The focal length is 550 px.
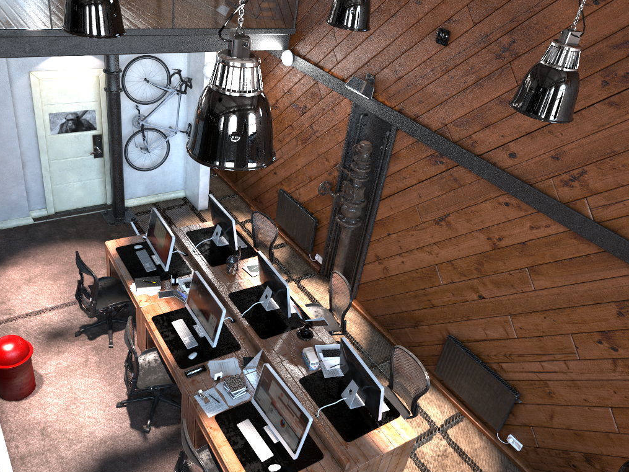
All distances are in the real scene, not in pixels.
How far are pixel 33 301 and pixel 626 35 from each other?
274 inches

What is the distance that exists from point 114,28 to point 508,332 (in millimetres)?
4653

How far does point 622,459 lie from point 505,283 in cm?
188

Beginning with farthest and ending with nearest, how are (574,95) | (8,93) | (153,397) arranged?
(8,93) → (153,397) → (574,95)

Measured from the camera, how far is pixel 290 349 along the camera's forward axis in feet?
19.4

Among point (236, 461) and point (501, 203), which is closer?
point (236, 461)

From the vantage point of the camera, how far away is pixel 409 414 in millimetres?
5758

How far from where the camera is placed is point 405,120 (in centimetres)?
625

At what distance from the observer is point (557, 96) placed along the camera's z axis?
12.0 feet

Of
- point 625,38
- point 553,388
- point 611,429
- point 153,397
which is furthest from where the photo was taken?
point 153,397

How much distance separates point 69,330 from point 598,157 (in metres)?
5.99

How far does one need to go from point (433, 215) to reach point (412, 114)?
3.84 ft

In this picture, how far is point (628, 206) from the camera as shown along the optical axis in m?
4.50

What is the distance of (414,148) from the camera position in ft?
20.6

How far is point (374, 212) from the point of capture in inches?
277

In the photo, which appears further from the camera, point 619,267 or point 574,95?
point 619,267

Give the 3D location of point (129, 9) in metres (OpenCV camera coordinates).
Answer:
(-2.10, -2.57, 6.26)

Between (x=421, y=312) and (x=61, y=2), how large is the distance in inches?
211

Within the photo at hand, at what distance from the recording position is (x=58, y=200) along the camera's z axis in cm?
857

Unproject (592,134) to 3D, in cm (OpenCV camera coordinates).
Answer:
(234, -85, 462)

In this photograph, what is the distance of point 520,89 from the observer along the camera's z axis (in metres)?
3.83

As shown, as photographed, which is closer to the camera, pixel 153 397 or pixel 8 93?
pixel 153 397

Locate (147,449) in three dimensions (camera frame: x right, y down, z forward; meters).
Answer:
(-1.67, 2.13, 5.48)
